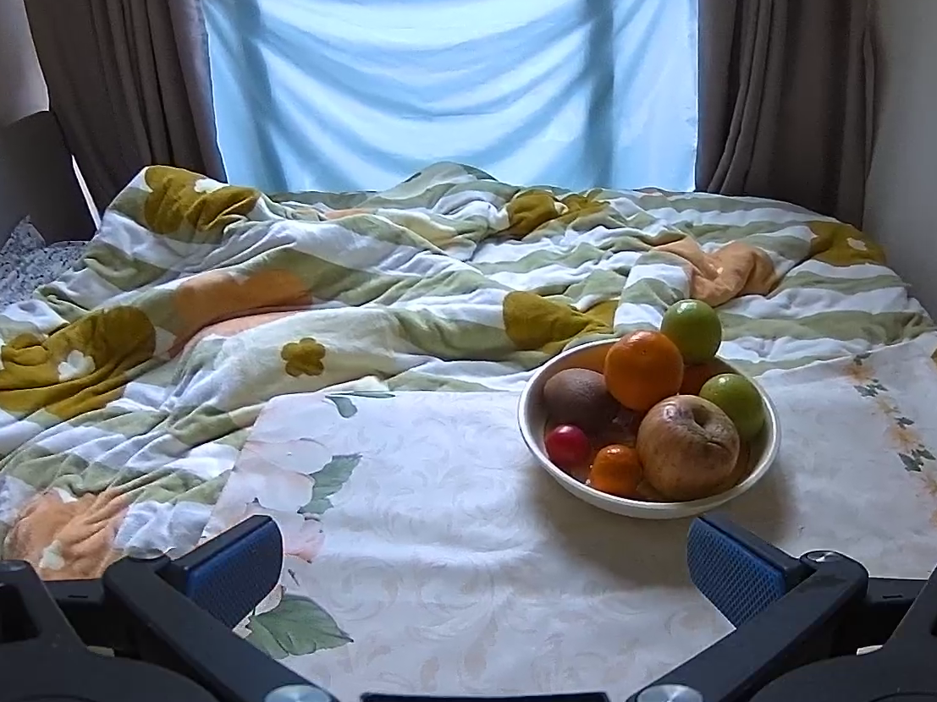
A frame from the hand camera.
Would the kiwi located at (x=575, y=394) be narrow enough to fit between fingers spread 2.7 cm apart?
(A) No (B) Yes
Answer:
A
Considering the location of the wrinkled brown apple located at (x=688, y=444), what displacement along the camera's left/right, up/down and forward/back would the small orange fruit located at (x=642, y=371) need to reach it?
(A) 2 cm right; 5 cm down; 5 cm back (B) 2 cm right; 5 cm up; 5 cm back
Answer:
A
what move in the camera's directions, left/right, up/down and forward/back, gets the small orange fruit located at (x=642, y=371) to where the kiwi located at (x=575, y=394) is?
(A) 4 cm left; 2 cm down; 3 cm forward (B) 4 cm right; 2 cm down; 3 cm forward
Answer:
A
